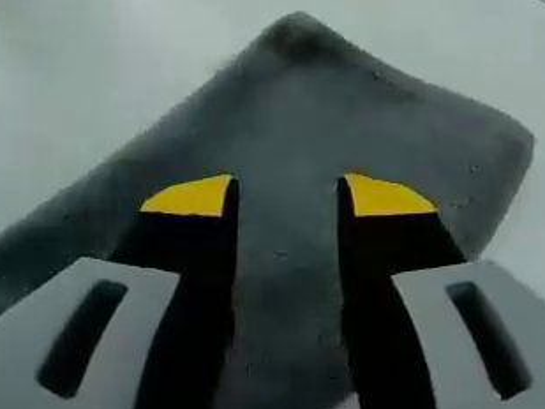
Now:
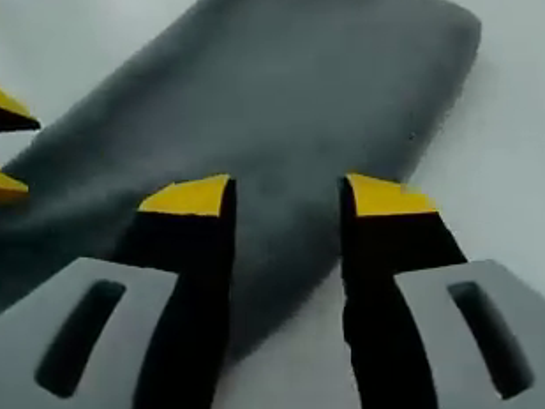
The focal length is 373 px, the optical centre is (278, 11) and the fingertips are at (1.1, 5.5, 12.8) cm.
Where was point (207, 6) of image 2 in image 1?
[225, 85]
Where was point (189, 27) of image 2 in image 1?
[204, 109]
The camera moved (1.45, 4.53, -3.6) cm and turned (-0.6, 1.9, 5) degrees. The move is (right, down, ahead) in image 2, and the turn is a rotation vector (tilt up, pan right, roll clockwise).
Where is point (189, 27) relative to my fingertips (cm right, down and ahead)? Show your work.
Same point in image 1: (204, 109)
Lens distortion: small
Without the rotation = (204, 109) rotated by (0.6, -1.9, -5) degrees = (200, 112)
Shift in y = 112 - 27 = 85 px
Pixels from centre = 112 - 11 = 101 px
Depth = (focal length × move down - pixels from centre × move ahead) / shift = (373 × 4.53 - 101 × (-3.6)) / 85 = (1689.69 - (-363.6)) / 85 = 2053.29 / 85 = 24.2 cm
Right of the camera ≈ -5.9 cm
Down from the camera ≈ 1.0 cm
From the fingertips = (right, down, depth) - fingertips = (-5.9, 1.0, 24.2) - (1.1, 5.5, 12.8) = (-7.0, -4.5, 11.4) cm
Would closing now pinch that exact spot? no
